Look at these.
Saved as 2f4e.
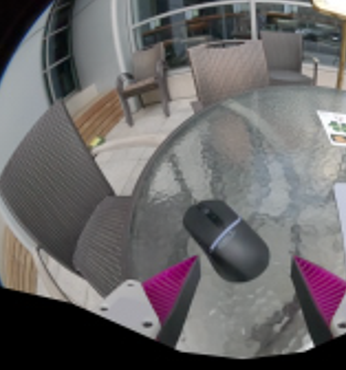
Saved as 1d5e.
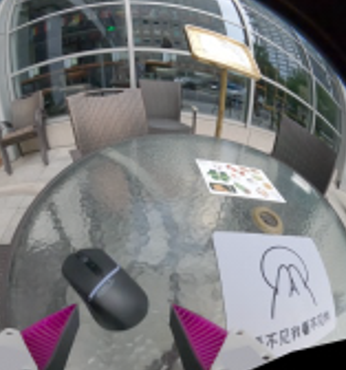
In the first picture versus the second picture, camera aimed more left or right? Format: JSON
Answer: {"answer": "left"}
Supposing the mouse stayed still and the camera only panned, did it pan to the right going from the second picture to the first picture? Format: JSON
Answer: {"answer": "no"}
